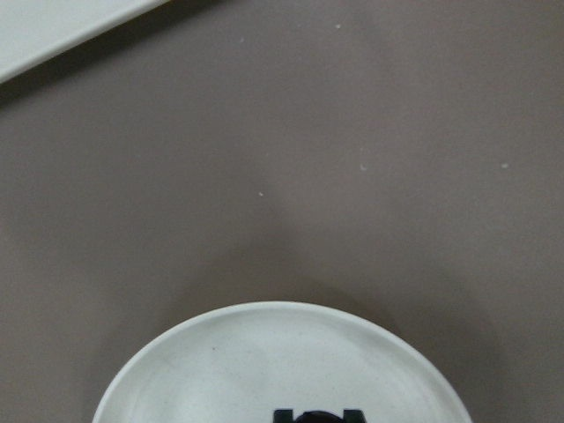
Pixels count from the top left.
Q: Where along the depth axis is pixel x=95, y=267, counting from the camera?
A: 21.8 centimeters.
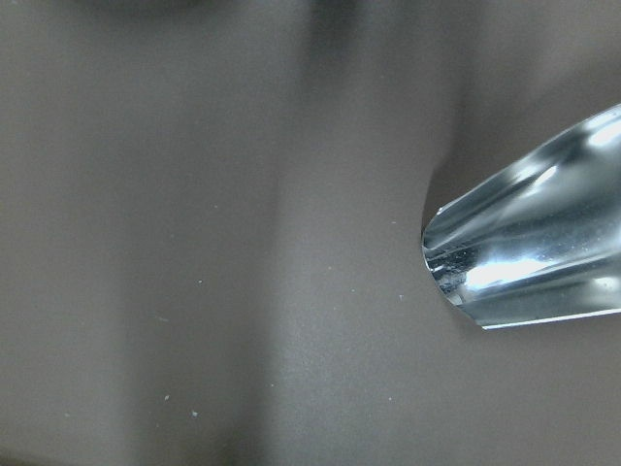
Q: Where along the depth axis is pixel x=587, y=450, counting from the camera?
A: 27.0 centimeters.
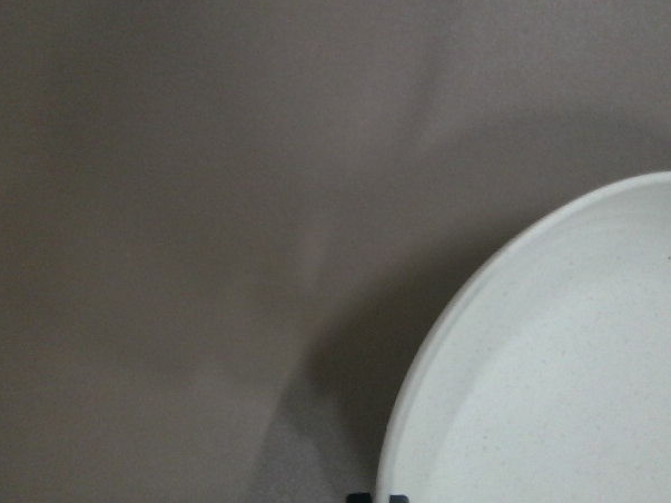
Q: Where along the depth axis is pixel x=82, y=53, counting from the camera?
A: 15.8 centimeters.
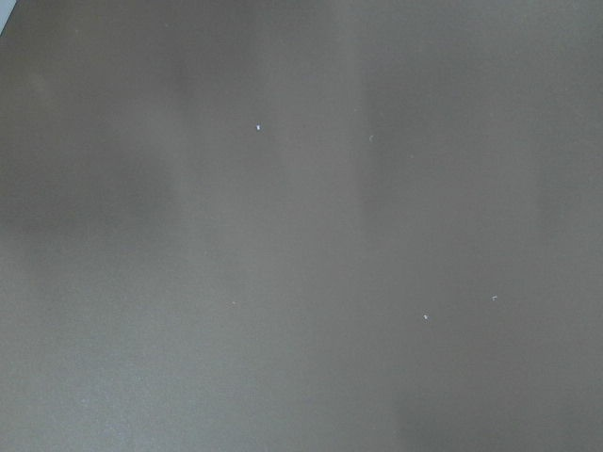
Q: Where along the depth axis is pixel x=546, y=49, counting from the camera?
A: 22.5 centimeters.
